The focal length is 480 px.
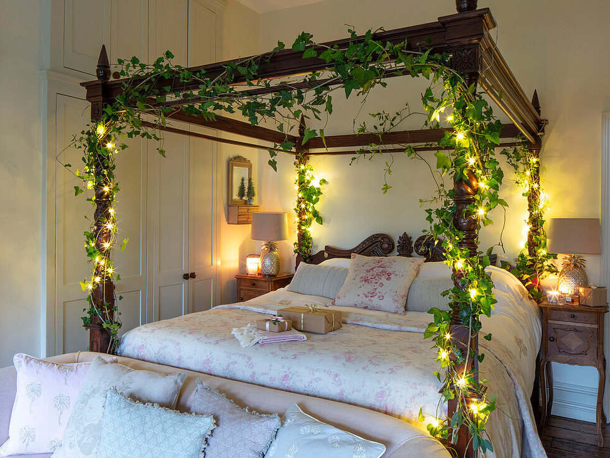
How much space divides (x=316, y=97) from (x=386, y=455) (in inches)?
56.2

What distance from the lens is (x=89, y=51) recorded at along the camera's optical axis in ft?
11.7

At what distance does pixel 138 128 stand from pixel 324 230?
2.65 metres

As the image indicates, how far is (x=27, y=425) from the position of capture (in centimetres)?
209

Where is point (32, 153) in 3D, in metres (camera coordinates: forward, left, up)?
(3.24, 1.86, 0.51)

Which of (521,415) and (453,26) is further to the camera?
(521,415)

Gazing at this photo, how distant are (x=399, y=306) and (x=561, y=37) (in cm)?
260

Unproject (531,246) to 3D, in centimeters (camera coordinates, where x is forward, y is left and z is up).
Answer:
(394, -184, -14)

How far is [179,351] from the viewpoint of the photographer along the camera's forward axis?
2661mm

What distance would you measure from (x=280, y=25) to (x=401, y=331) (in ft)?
12.8

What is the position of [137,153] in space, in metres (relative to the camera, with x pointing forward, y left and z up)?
(3.98, 1.40, 0.63)

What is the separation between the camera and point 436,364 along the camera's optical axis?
216 centimetres

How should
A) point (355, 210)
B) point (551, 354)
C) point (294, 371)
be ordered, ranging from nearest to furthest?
point (294, 371) → point (551, 354) → point (355, 210)

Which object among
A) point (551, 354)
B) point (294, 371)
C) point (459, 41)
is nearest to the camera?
point (459, 41)

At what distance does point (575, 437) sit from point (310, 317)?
2264 mm

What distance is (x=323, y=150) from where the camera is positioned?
500cm

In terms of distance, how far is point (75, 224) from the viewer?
3473mm

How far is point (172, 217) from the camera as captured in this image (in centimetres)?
435

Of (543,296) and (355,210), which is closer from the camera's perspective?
(543,296)

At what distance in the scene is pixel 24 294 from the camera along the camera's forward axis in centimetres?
321

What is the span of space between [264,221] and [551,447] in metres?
2.98

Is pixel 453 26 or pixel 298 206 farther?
pixel 298 206

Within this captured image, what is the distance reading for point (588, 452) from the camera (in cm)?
324
